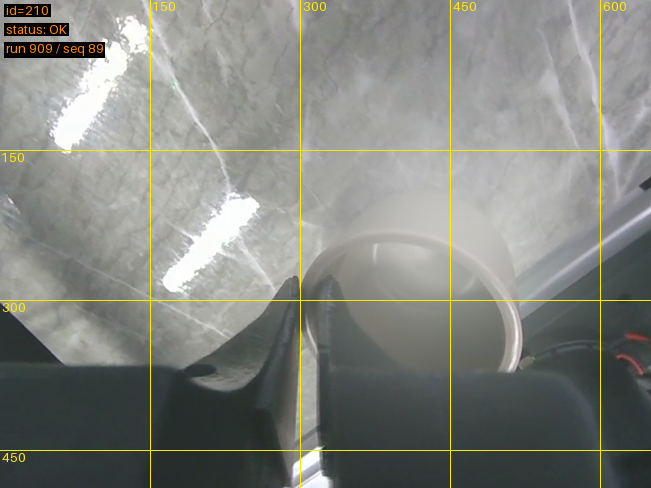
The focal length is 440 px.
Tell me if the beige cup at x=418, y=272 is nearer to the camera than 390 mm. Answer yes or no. yes
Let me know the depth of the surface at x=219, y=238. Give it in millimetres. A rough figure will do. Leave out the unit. 173
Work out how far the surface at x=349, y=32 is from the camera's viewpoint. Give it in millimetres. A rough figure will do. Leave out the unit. 137
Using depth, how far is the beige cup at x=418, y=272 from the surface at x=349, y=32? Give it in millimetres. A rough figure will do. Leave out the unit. 96
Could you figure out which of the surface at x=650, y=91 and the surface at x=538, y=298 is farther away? surface at x=538, y=298
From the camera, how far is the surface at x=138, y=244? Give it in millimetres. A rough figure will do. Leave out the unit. 172
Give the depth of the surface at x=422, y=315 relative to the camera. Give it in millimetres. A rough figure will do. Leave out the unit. 176
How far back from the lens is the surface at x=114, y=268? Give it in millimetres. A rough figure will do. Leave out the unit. 177
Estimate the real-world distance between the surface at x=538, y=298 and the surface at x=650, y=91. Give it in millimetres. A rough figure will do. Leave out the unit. 95
